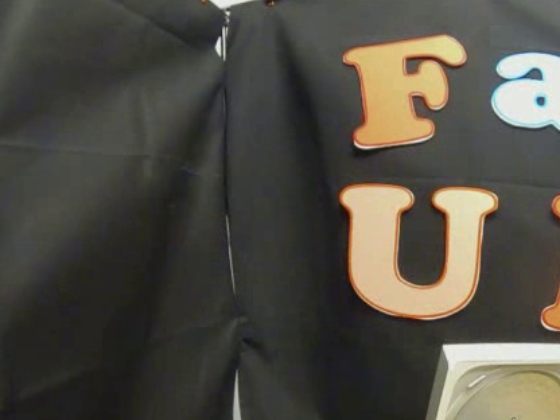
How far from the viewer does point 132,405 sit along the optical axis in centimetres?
63.6

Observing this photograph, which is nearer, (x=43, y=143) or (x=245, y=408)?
(x=43, y=143)

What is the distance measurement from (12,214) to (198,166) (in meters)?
0.493

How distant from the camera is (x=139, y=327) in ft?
2.290

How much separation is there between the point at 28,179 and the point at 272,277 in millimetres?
600

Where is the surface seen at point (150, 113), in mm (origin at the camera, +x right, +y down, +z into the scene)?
(-255, -229, 820)

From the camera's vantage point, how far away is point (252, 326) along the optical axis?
0.973 metres

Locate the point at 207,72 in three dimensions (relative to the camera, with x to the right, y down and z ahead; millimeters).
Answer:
(-182, -406, 1039)

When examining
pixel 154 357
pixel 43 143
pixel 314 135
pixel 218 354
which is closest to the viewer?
pixel 43 143

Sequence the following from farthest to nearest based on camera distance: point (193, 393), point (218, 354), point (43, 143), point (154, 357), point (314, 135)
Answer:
1. point (314, 135)
2. point (218, 354)
3. point (193, 393)
4. point (154, 357)
5. point (43, 143)

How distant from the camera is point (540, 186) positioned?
743mm

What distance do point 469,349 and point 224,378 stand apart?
0.640m

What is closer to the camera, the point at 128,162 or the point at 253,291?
the point at 128,162

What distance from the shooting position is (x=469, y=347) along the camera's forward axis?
41.9cm

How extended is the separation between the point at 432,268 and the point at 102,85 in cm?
73.6

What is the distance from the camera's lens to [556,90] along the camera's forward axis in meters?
0.764

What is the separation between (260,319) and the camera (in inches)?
38.22

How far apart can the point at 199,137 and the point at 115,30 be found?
0.354 meters

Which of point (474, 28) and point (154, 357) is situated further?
point (474, 28)

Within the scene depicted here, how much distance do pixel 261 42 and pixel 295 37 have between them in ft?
0.334

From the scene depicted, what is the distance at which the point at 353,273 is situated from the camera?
87.7cm

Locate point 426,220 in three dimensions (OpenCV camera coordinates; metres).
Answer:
(0.289, 0.014, 0.828)

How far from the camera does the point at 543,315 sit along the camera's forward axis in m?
0.692
